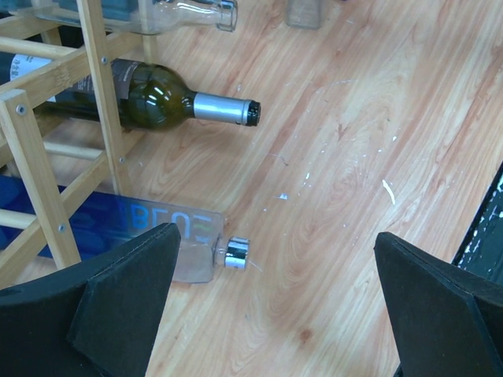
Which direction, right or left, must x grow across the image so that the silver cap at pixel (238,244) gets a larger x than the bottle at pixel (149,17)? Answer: right
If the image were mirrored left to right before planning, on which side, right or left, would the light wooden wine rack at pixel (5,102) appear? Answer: right
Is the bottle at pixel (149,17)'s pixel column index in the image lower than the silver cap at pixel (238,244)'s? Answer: yes
